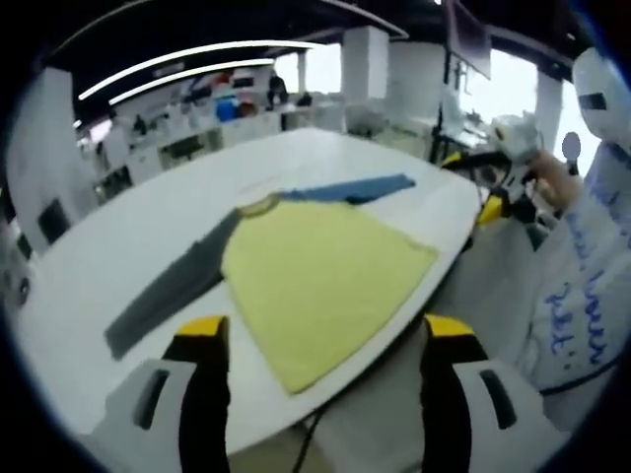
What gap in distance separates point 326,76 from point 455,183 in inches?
228.10

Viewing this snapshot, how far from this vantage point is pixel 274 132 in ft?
8.089

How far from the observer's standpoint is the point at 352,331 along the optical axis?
27.7cm

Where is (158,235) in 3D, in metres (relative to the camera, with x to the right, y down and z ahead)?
(-0.457, 0.011, 0.451)

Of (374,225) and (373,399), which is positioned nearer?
(373,399)

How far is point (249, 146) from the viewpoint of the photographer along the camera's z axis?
1.028 meters

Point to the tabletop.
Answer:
[128,236]

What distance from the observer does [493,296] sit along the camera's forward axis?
298 millimetres

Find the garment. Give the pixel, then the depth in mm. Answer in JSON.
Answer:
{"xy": [320, 276], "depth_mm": 359}

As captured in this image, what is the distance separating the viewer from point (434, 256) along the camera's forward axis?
0.389m

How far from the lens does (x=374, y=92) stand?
3710mm

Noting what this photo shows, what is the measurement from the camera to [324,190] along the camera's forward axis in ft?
1.960

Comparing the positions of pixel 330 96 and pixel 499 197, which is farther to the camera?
pixel 330 96

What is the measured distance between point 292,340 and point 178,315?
0.684 feet

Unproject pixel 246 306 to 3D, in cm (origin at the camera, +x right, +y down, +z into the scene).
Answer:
(-12.2, 12.2, 30.6)

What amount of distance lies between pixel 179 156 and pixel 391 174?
3.165 meters

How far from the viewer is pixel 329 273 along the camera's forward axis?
0.365 metres

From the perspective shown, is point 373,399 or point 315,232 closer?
point 373,399

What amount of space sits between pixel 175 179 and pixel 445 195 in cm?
107.5
